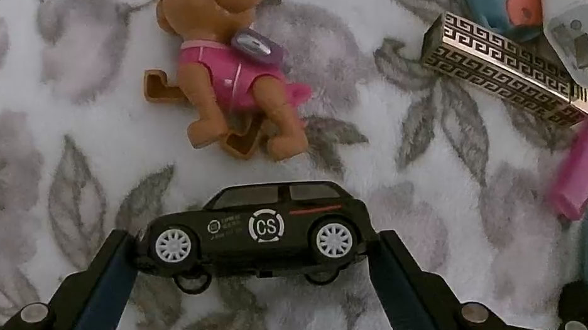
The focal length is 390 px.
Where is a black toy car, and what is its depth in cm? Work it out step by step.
Position in the image: (264, 229)
Edges: (138, 245), (373, 228)
Span in the image = √((373 − 138)² + (245 − 228)²) = 236 px
Physical span ≈ 6.5 cm
Depth = focal length × physical span / span in the image = 390 × 6.5 / 236 = 10.7 cm
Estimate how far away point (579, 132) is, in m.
0.129
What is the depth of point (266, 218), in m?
0.103
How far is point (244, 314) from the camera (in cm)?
12.4
